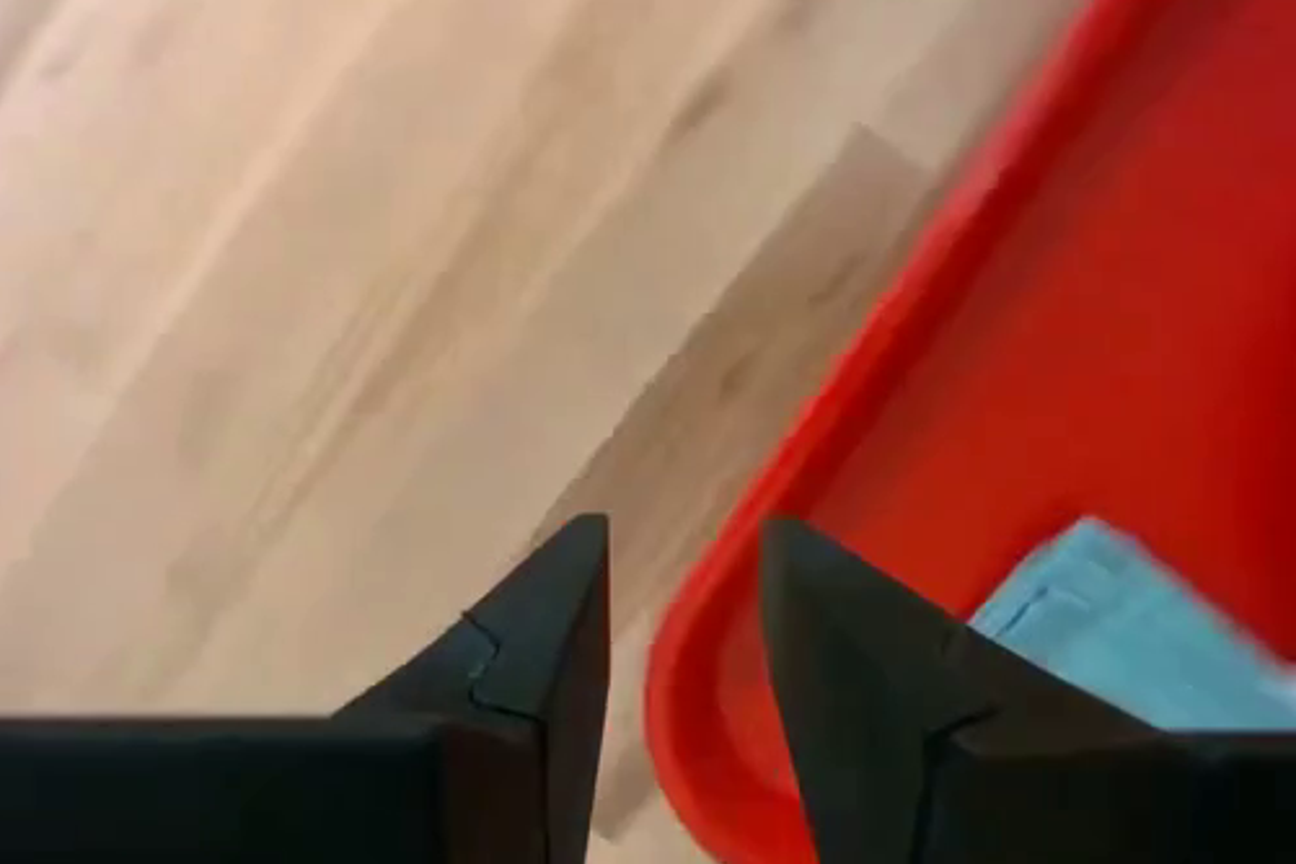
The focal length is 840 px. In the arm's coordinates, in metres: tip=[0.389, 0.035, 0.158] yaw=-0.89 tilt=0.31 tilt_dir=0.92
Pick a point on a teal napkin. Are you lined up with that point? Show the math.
Teal napkin: at (1092, 611)
Where the gripper would land: (691, 452)
Gap right in the picture ≈ 0.117 m
Gap up in the picture ≈ -0.045 m
Picture right, in the arm's axes = (cos(yaw), sin(yaw)) = (cos(-0.89), sin(-0.89)) = (0.629, -0.777)
Picture up, in the arm's axes = (-sin(yaw), cos(yaw)) = (0.777, 0.629)
Move = gap right * picture right + gap up * picture up = 0.117 * (0.629, -0.777) + (-0.045) * (0.777, 0.629) = (0.039, -0.119) m
New position = tip + move = (0.389, 0.035) + (0.039, -0.119) = (0.428, -0.084) m
Length of the move = sqrt(0.039^2 + (-0.119)^2) = 0.125 m
Lined up (within 0.02 m)? 0.125 >= 0.02, so no
